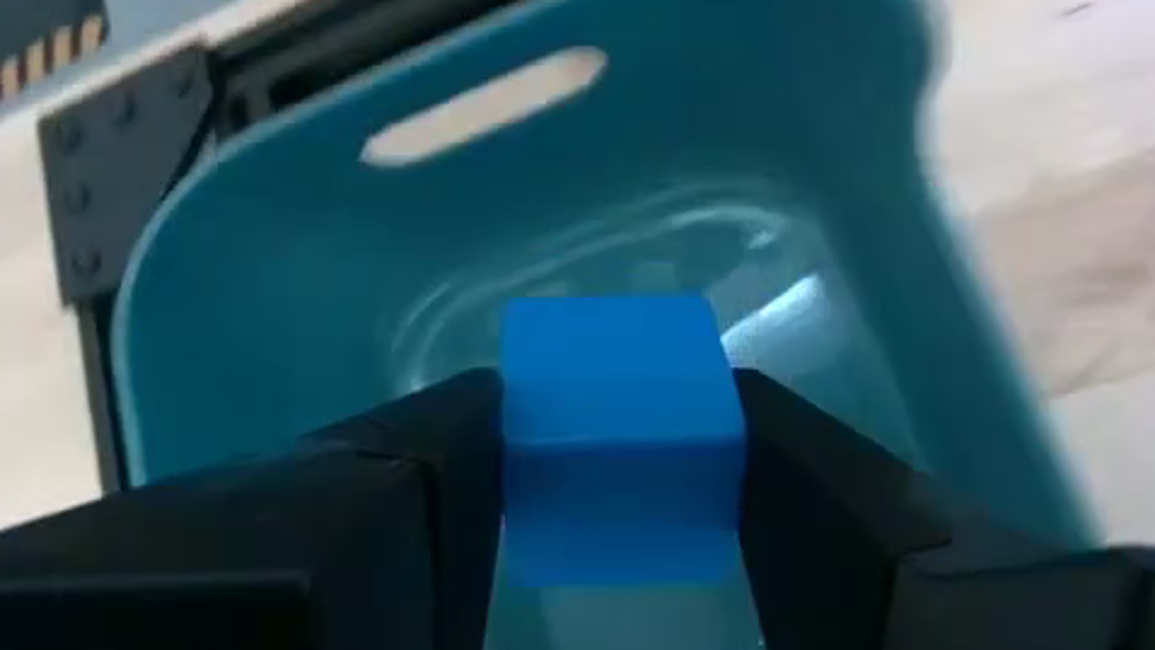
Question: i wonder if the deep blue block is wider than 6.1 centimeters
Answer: nope

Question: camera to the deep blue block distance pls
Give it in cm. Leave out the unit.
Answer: 9.4

